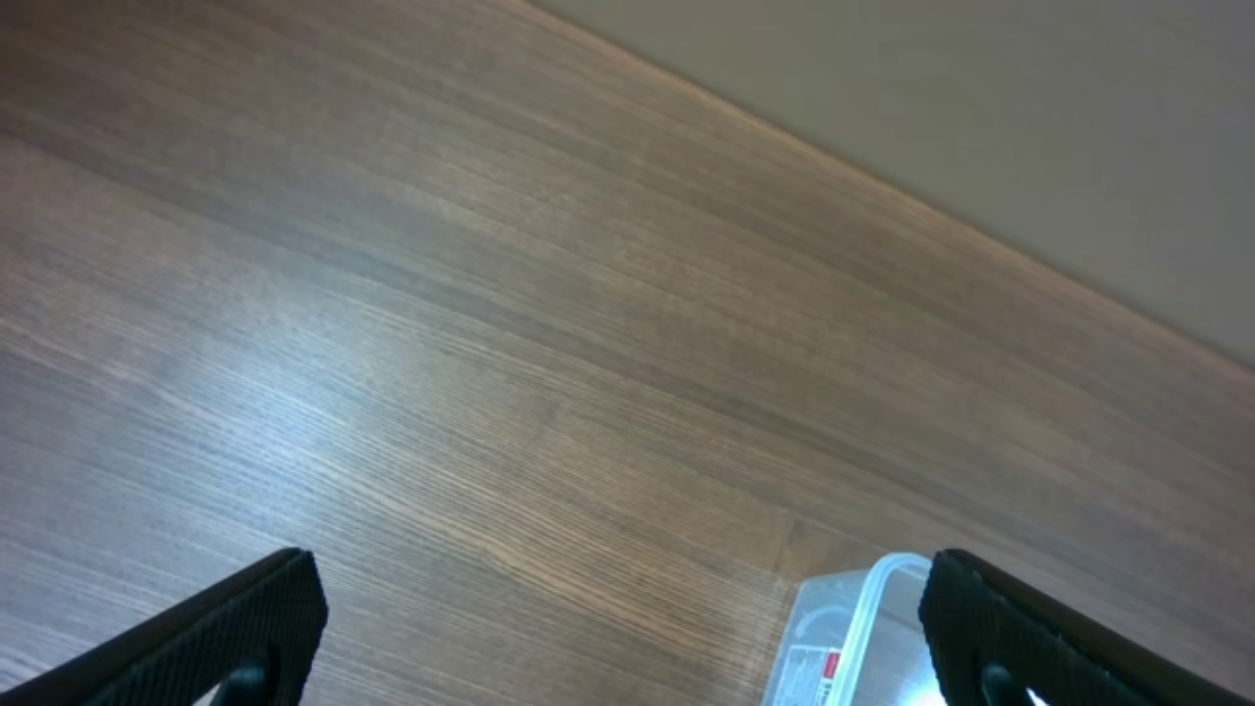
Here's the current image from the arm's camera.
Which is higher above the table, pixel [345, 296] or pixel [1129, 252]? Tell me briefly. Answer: Pixel [1129, 252] is higher.
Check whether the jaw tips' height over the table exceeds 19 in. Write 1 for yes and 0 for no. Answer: 0
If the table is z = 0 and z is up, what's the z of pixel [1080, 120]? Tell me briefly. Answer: It's 4.4 in up.
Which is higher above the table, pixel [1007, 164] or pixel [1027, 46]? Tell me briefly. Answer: Pixel [1027, 46] is higher.
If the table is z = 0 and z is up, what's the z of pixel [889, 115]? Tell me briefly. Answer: Its height is 1.9 in.
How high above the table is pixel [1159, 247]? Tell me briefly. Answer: Its height is 2.1 in.
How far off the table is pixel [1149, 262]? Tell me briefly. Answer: It's 1.5 in up.
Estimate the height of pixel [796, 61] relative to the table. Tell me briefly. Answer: Its height is 2.2 in.
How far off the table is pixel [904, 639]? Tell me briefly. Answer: It's 0.0 in up.
